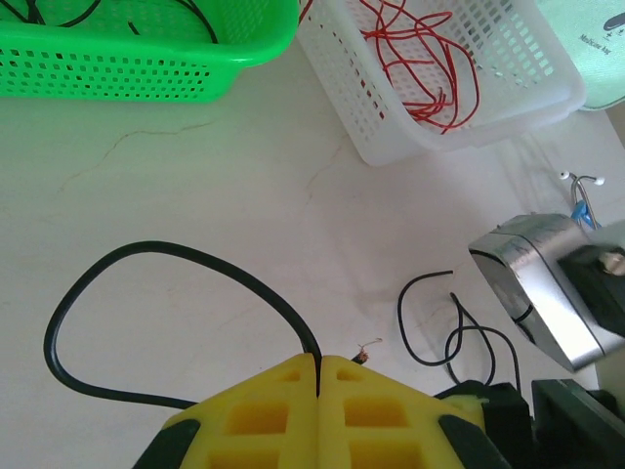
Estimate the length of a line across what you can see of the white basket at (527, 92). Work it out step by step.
Real size ~ 26.6 cm
Edge pixels: (320, 83), (582, 83)
Size in pixels = 582 - 320 = 262 px
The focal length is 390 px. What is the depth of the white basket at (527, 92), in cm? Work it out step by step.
Distance from the camera = focal length * real size / size in pixels = 390 * 26.6 / 262 = 39.6 cm
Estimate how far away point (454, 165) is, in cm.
42.9
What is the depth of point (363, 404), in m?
0.07
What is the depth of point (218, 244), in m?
0.30
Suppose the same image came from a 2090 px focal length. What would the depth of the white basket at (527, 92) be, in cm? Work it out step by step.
Distance from the camera = focal length * real size / size in pixels = 2090 * 26.6 / 262 = 212.2 cm
